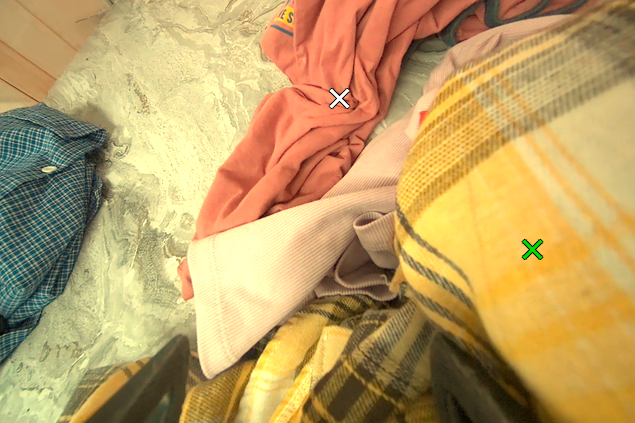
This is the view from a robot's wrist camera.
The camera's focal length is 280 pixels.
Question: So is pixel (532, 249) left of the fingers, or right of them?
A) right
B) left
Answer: A)

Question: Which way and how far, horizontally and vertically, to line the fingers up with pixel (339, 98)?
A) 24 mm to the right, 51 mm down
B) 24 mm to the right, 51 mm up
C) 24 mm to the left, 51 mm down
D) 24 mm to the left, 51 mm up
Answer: B)

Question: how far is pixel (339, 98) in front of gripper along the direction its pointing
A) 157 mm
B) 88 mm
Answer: A)

